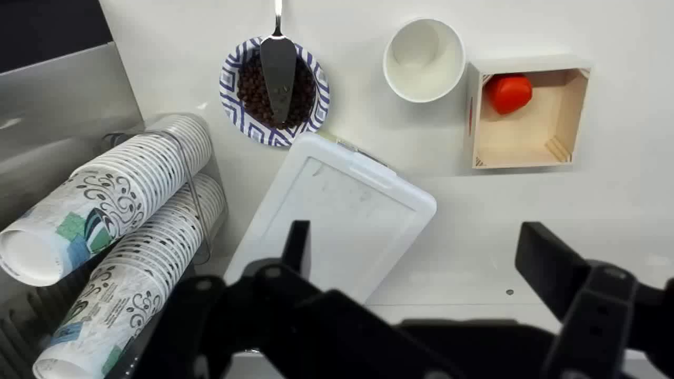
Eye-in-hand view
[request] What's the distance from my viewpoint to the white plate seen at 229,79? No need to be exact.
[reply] 0.52 meters
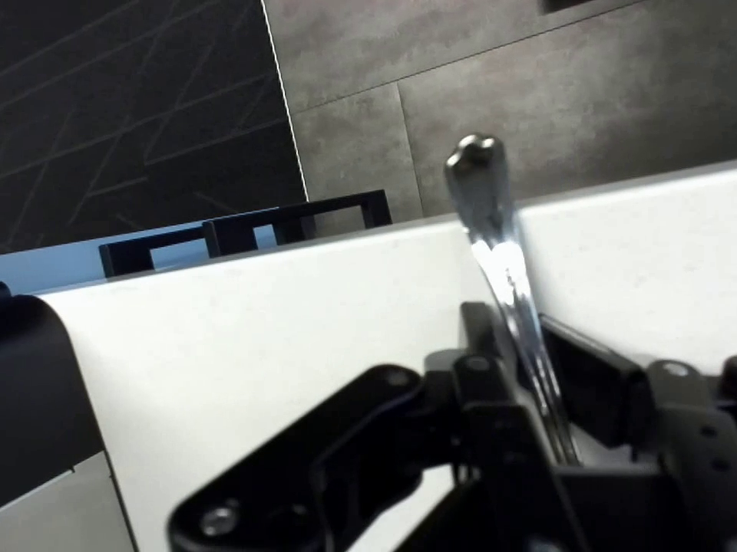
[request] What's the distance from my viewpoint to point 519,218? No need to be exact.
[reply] 0.16 meters
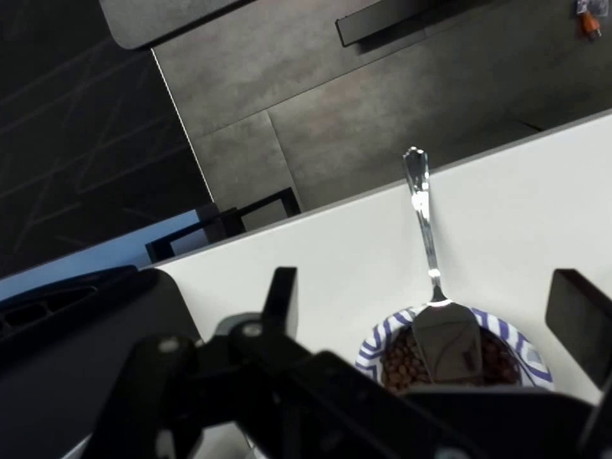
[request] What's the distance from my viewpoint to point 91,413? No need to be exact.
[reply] 0.36 meters
